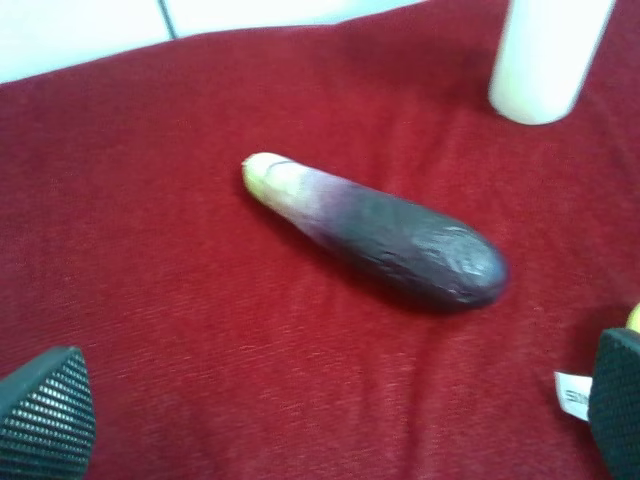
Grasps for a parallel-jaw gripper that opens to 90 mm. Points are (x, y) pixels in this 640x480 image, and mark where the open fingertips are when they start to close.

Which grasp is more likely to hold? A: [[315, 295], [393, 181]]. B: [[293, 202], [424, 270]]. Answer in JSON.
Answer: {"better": "A", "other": "too_narrow"}

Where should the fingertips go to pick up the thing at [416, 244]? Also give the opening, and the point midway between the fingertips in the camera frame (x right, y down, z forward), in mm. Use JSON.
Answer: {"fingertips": [[324, 305], [405, 183]], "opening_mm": 84, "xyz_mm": [23, 0, 319]}

